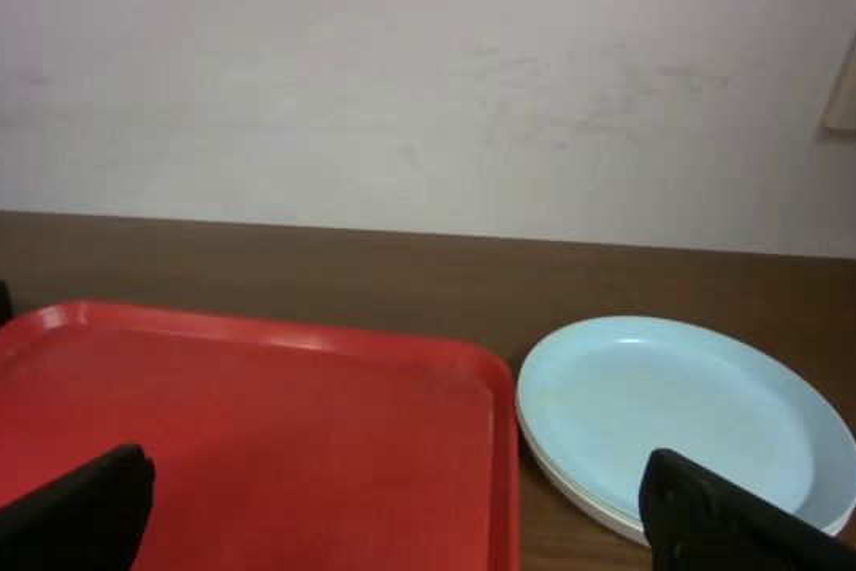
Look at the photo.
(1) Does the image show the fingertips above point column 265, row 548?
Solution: Yes.
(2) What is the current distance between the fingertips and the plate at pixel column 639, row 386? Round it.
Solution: Estimated at 32 centimeters.
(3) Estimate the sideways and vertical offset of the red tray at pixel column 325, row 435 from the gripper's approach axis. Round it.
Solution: The gripper should go 4 centimeters to the left and 15 centimeters down.
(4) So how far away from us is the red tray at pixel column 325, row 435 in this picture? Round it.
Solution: Around 33 centimeters.
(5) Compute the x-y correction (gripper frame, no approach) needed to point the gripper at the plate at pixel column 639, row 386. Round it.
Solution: The alignment correction needed for the plate at pixel column 639, row 386 in the gripper's own frame is 17 centimeters to the right and 15 centimeters down.
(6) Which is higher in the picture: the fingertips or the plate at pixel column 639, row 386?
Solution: In the picture, the plate at pixel column 639, row 386 appears higher than the fingertips.
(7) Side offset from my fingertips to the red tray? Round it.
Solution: It's 4 centimeters to the left.
